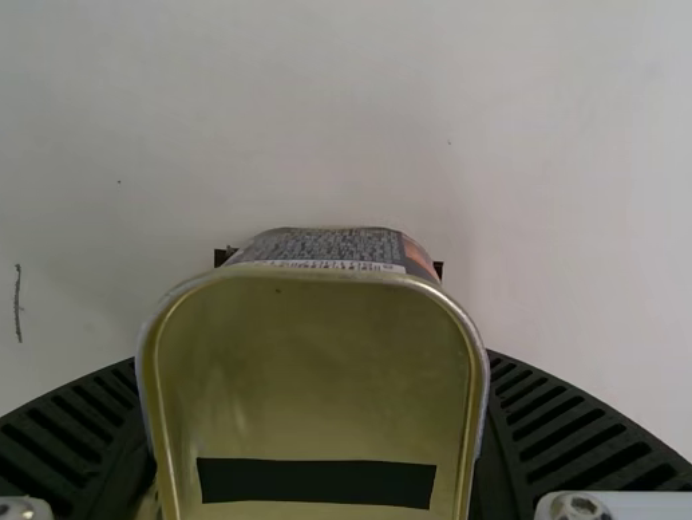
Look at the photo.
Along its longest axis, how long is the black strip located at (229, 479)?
I'd put the black strip located at (229, 479) at 4.2 cm.

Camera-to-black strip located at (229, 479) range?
Approximately 9.5 cm.

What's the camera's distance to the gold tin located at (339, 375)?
I'd say 9.0 cm.

